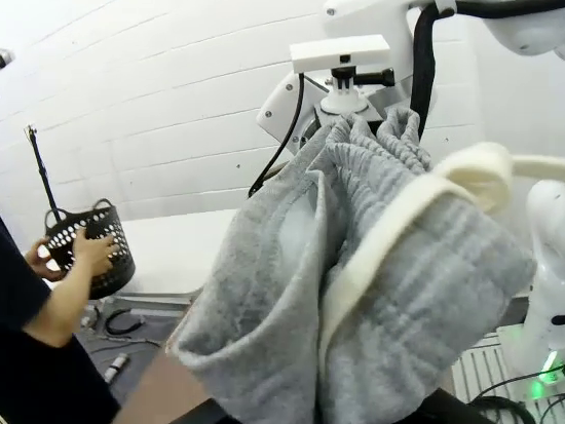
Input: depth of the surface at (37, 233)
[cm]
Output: Roughly 237.4cm
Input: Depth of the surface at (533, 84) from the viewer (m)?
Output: Roughly 1.360m
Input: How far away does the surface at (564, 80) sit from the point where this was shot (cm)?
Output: Roughly 130.5cm
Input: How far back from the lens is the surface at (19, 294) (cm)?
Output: Roughly 47.7cm
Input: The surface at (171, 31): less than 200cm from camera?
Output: Yes
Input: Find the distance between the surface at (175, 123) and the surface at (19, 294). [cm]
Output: Roughly 147.9cm
